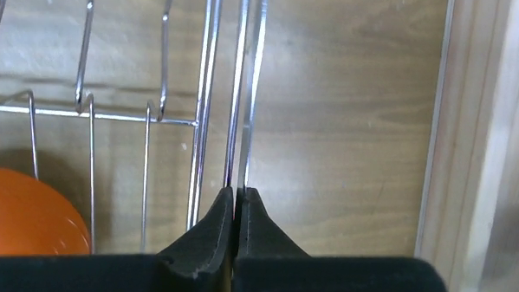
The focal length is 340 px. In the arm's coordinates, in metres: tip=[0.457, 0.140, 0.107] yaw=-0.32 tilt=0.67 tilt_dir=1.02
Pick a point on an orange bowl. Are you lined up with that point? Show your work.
Orange bowl: pixel (23, 218)
Going straight down, the gripper lands at: (222, 152)
Offset right in the image ≈ -0.107 m
Offset up in the image ≈ -0.018 m
Image right, in the arm's axes = (cos(yaw), sin(yaw)) = (cos(-0.32), sin(-0.32)) = (0.949, -0.315)
Image up, in the arm's axes = (-sin(yaw), cos(yaw)) = (0.315, 0.949)
Move = offset right × image right + offset up × image up = -0.107 × (0.949, -0.315) + (-0.018) × (0.315, 0.949) = (-0.107, 0.017) m
Target = tip + move = (0.457, 0.140) + (-0.107, 0.017) = (0.350, 0.157) m
Length of the move = √((-0.107)² + 0.017²) = 0.108 m
Lined up (within 0.02 m)? 0.108 ≥ 0.02, so no
